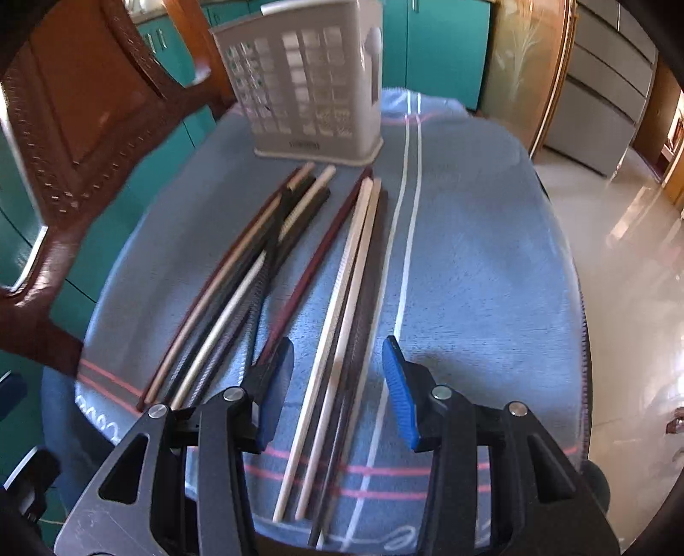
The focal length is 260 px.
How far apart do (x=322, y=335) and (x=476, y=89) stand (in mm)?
1557

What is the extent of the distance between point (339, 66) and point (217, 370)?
8.70 inches

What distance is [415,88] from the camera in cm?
111.2

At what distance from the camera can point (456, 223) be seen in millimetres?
177

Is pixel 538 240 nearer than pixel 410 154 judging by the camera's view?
Yes

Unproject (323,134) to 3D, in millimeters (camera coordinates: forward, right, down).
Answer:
(208, -13, -129)

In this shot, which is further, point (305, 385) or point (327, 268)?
point (327, 268)

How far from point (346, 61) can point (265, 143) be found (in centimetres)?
12.9

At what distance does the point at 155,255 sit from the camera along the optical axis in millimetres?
183

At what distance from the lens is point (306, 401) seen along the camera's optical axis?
12.7 cm

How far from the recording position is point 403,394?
0.267 feet

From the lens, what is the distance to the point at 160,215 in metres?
0.20

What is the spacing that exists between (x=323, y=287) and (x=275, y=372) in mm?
78

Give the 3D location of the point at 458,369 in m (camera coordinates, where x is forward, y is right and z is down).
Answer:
(0.127, 0.065, 0.049)

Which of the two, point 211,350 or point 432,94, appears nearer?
point 211,350

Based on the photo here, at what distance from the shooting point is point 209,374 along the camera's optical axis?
13.5 centimetres

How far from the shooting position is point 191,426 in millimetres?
65
